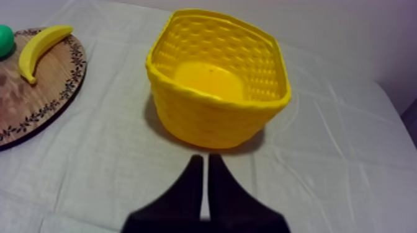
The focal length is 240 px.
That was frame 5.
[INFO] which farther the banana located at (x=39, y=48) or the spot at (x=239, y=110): The banana located at (x=39, y=48).
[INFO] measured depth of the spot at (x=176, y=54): 401 mm.
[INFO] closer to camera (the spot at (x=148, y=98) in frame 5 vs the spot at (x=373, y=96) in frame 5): The spot at (x=148, y=98) in frame 5.
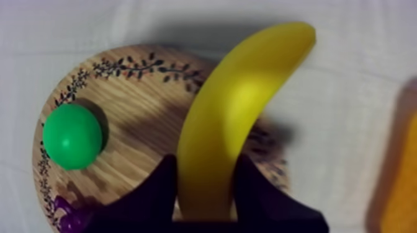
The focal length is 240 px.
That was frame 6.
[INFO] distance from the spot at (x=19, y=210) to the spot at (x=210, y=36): 376 mm.
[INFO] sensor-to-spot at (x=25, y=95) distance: 241 mm.
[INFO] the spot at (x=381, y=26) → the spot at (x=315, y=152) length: 162 mm.
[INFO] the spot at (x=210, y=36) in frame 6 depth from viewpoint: 219 mm.
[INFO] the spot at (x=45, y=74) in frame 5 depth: 323 mm.
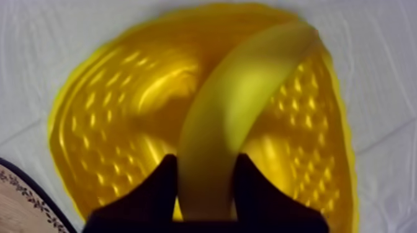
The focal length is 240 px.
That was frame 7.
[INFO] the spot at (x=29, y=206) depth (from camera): 228 mm.
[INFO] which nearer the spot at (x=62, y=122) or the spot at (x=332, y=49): The spot at (x=62, y=122).
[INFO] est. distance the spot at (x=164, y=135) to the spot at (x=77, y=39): 142 mm.
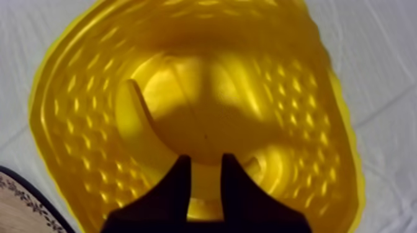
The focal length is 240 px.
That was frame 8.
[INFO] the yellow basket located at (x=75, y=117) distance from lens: 162 mm.
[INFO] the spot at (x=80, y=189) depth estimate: 144 mm.
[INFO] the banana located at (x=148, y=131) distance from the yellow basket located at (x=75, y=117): 70 mm.
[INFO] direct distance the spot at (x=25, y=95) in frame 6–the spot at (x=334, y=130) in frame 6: 369 mm.
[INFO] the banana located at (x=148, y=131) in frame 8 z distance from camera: 212 mm.
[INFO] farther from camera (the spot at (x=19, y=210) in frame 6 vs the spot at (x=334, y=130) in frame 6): The spot at (x=19, y=210) in frame 6.
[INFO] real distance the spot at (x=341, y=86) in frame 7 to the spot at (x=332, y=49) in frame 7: 41 mm.
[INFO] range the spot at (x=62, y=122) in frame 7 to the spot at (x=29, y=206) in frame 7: 203 mm.
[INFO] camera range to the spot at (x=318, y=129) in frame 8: 165 mm.
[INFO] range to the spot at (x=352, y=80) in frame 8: 229 mm.
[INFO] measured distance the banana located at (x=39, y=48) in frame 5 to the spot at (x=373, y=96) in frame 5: 846 mm.
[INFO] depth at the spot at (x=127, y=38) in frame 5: 452 mm.
